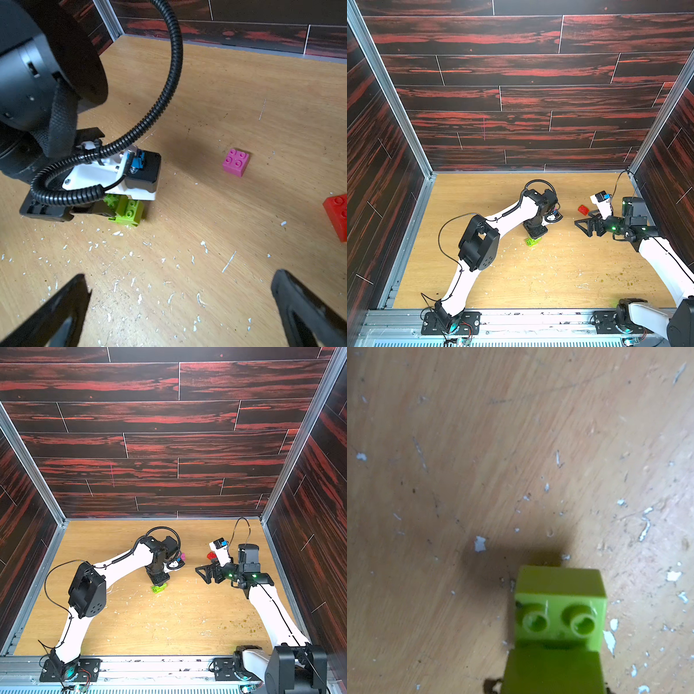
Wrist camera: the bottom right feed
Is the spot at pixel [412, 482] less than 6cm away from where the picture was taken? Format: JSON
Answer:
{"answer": false}
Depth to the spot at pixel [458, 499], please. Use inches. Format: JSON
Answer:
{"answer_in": 4.9}
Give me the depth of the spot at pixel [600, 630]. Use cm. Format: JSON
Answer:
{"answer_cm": 9.2}
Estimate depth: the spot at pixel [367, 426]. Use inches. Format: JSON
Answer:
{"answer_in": 4.7}
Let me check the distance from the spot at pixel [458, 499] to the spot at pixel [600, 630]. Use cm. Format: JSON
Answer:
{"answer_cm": 7.4}
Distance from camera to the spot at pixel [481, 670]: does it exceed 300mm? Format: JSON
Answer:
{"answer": false}
